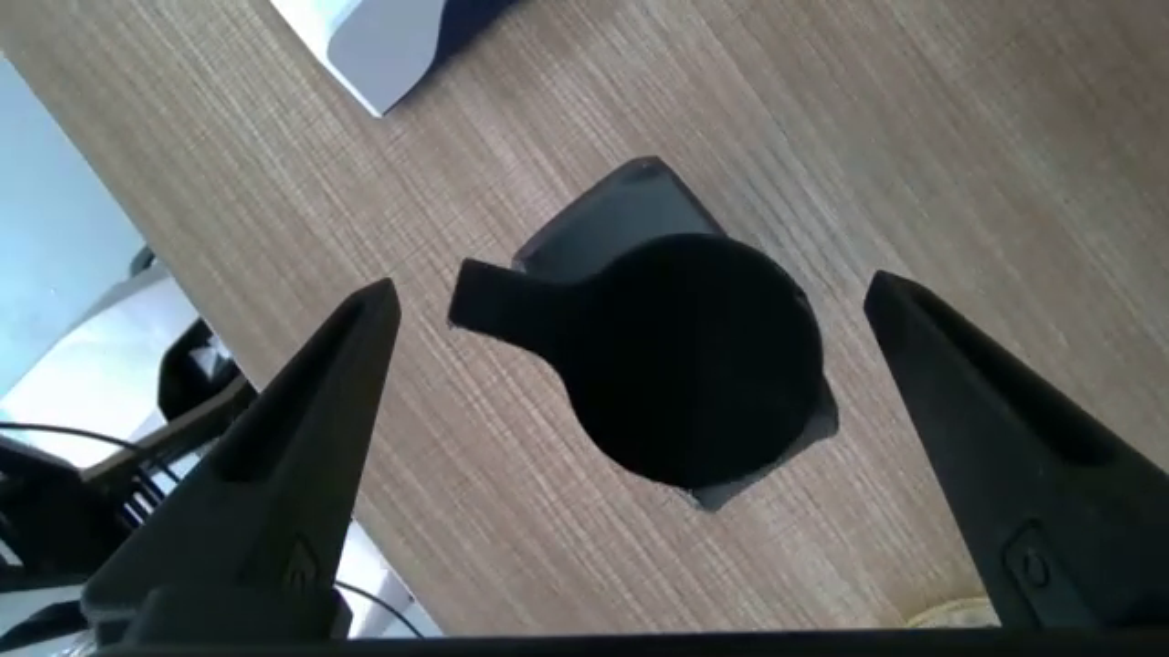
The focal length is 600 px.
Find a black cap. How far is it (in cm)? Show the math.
Pixel: (695, 375)
Edge pixels: (625, 254), (655, 478)
Apparent span = √((655 - 625)² + (478 - 254)²) = 226 px
Actual span ≈ 2.8 cm
Depth = focal length × actual span / apparent span = 600 × 2.8 / 226 = 7.4 cm
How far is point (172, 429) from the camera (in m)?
0.680
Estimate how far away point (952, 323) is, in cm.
9.8
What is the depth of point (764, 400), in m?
0.071
